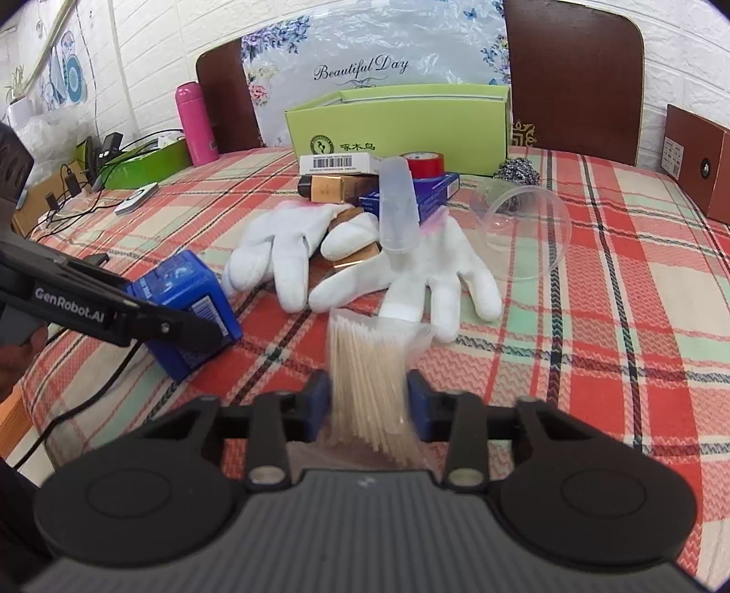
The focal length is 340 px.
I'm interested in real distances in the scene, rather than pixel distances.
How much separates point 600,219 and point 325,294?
26.4 centimetres

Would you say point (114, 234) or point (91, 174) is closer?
point (114, 234)

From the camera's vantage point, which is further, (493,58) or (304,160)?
(493,58)

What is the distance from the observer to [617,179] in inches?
12.36

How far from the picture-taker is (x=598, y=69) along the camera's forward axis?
1.021ft

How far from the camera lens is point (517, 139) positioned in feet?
1.450

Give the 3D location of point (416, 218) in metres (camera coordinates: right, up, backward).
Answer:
(0.036, 0.054, -0.235)

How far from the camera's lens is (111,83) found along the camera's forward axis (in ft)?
2.309

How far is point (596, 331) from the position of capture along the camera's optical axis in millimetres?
171

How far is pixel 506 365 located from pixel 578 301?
0.255 ft

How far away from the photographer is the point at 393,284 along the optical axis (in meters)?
0.215

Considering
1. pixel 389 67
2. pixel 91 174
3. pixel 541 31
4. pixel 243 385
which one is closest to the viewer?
pixel 243 385

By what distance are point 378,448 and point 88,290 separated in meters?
0.134

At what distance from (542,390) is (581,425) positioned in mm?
90

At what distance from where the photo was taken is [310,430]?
0.089 meters

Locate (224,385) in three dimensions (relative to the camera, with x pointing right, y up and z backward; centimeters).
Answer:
(-8.1, -5.2, -17.9)

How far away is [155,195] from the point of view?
0.518m

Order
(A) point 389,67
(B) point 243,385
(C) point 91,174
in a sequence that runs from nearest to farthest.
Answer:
(B) point 243,385, (A) point 389,67, (C) point 91,174

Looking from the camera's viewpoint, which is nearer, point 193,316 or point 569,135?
point 193,316

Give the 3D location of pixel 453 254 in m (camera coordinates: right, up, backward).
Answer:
(0.059, 0.028, -0.223)

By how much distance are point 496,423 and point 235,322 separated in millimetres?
157

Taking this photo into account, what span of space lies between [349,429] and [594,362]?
5.43 inches

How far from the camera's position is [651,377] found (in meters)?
0.137
